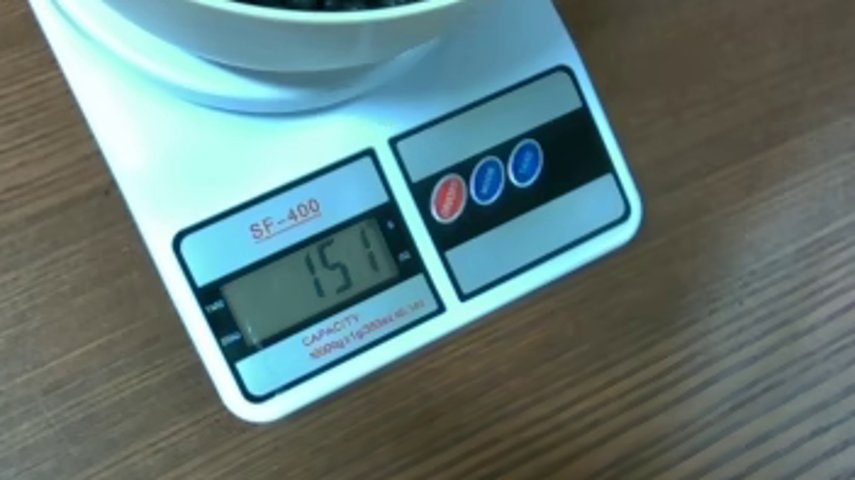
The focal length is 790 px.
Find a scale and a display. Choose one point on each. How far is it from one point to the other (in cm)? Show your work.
Scale: at (369, 201), depth ≈ 24.3 cm
Display: at (337, 266), depth ≈ 24.1 cm
Difference across the image ≈ 2.3 cm
Depth difference = 24.3 - 24.1 = 0.2 cm
Distance = √(difference across the image² + depth difference²) = √(2.3² + 0.2²) = 2.3 cm
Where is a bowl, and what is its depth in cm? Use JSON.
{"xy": [244, 35], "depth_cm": 16.9}
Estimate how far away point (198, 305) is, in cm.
23.3
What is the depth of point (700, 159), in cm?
28.9
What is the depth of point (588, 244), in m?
0.259
